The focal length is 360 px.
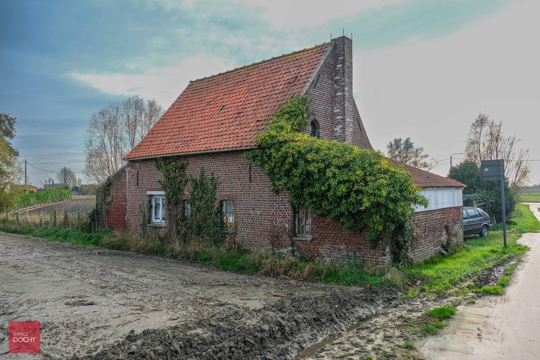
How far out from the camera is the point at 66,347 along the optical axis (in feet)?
17.0

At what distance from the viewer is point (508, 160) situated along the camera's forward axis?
98.5 ft

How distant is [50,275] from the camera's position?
10.0 metres

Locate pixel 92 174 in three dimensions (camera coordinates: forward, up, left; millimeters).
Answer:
(41031, 686, 20495)

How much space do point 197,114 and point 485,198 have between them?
1917 cm

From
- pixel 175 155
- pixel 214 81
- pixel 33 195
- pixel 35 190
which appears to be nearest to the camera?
pixel 175 155

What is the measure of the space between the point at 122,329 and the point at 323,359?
3.26m

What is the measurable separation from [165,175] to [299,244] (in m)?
6.90

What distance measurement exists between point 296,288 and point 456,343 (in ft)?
12.3

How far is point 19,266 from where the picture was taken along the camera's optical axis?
11.4 metres

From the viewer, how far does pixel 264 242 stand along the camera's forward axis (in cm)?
1149

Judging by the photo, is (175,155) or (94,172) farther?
(94,172)

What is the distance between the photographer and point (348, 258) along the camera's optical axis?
9.82 m

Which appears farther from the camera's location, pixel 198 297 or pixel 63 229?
pixel 63 229

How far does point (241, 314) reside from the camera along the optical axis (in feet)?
21.0

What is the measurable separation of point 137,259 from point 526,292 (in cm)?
1160

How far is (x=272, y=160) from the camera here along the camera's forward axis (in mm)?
10828

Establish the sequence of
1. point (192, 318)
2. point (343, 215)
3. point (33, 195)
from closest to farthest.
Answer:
point (192, 318), point (343, 215), point (33, 195)

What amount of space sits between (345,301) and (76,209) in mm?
34325

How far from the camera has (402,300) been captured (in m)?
7.82

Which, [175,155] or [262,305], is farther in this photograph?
[175,155]

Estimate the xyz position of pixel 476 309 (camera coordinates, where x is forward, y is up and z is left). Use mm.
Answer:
(7199, -2614, -4187)

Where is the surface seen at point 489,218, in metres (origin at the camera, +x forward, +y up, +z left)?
(18.41, -2.00, -11.35)
